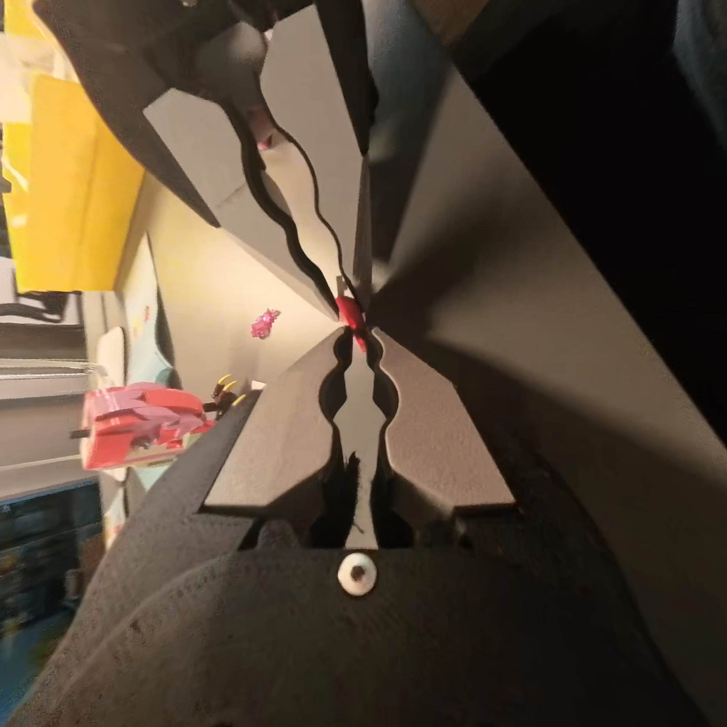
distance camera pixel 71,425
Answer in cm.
330.4 cm.
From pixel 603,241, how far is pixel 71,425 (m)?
4.557 m.
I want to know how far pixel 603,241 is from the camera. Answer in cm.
11.3 cm.
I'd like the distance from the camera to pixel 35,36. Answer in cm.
37.4 cm.
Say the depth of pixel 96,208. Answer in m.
0.387 m.
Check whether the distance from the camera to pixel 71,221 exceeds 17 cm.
Yep.
